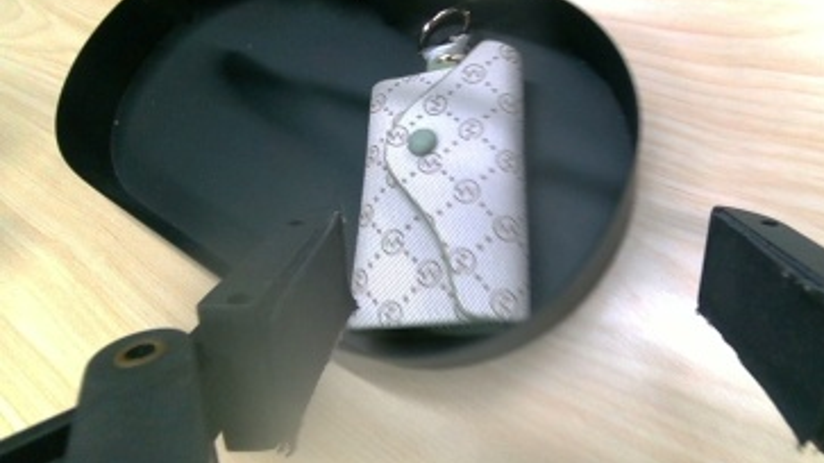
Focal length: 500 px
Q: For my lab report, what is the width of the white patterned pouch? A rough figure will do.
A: 57 millimeters
